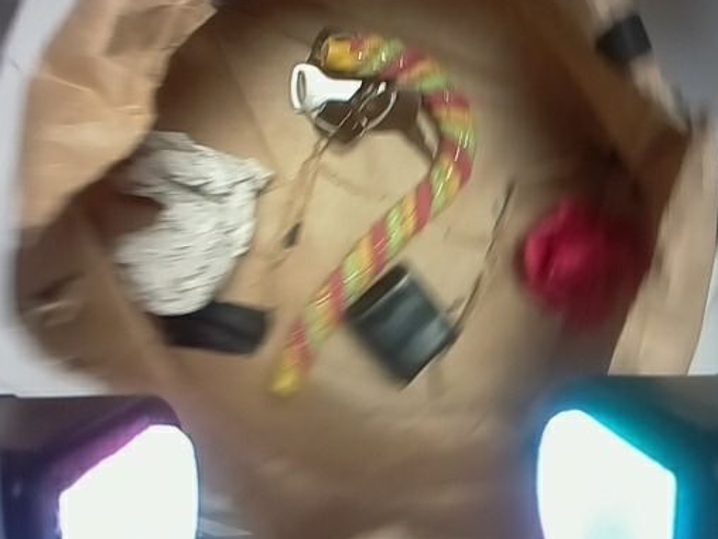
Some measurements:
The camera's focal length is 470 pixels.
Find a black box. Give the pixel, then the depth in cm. (402, 321), 23.0 centimetres
